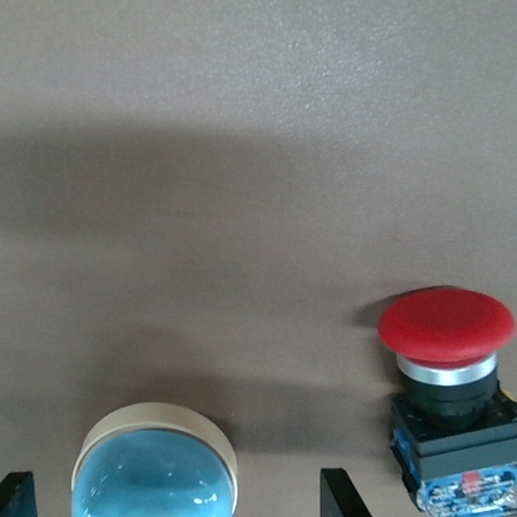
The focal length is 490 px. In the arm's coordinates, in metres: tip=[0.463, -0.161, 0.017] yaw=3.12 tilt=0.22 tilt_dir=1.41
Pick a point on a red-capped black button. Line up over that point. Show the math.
Red-capped black button: at (438, 324)
Where the gripper would land: (177, 478)
Offset right in the image ~ 0.079 m
Offset up in the image ~ 0.057 m
Image right, in the arm's axes = (cos(yaw), sin(yaw)) = (cos(3.12), sin(3.12)) = (-1.000, 0.022)
Image up, in the arm's axes = (-sin(yaw), cos(yaw)) = (-0.022, -1.000)
Move = offset right * image right + offset up * image up = 0.079 * (-1.000, 0.022) + 0.057 * (-0.022, -1.000) = (-0.080, -0.055) m
Target = tip + move = (0.463, -0.161) + (-0.080, -0.055) = (0.383, -0.216) m
Length of the move = sqrt((-0.080)**2 + (-0.055)**2) = 0.097 m
Already lined up (within 0.02 m)? 0.097 >= 0.02, so no
